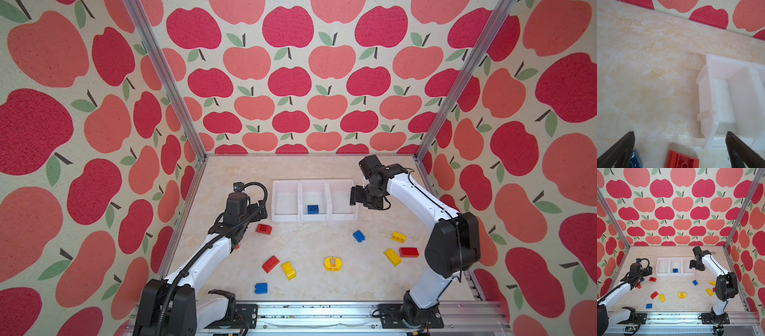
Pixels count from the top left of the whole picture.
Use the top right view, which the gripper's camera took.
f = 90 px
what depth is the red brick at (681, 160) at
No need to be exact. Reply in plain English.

The red brick at (681, 160) has a depth from the camera of 0.18 meters.

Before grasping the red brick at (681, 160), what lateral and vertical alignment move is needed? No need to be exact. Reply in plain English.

Aligning the claw with the red brick at (681, 160) in the gripper's own frame takes 0.01 meters right and 0.12 meters down.

